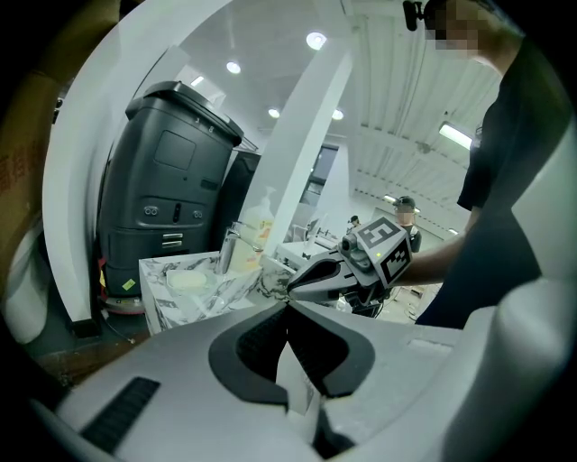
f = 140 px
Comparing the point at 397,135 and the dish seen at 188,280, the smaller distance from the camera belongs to the dish seen at 188,280.
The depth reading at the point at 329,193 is five hundred fifty-one centimetres.
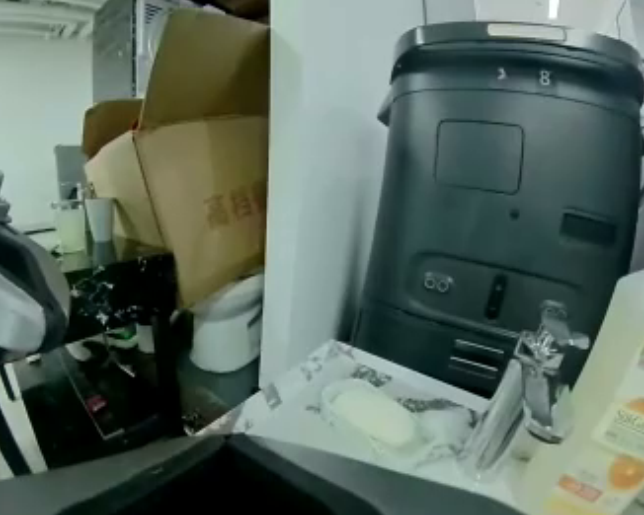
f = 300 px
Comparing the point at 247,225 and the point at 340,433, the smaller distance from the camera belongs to the point at 340,433.
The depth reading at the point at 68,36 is one hundred seventy-eight centimetres.
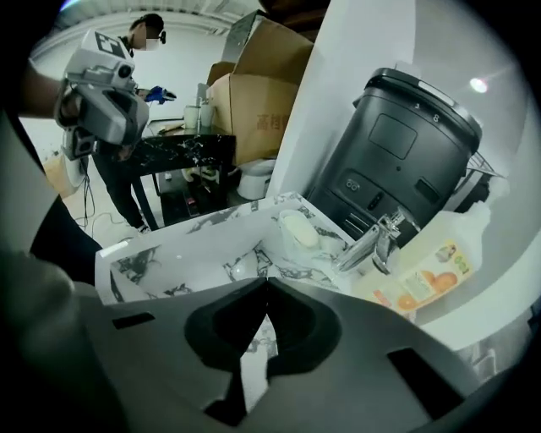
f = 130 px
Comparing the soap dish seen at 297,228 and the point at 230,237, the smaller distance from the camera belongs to the point at 230,237.
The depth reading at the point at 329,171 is fifty-seven centimetres.
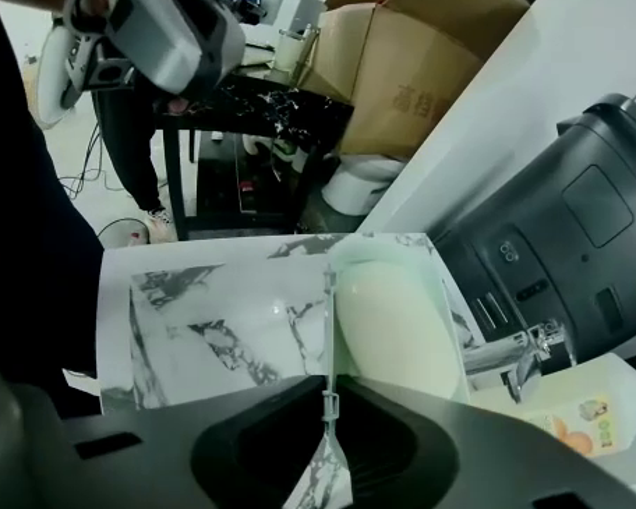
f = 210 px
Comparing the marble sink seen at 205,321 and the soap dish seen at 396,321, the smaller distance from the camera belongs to the soap dish.
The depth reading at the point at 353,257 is fourteen centimetres.
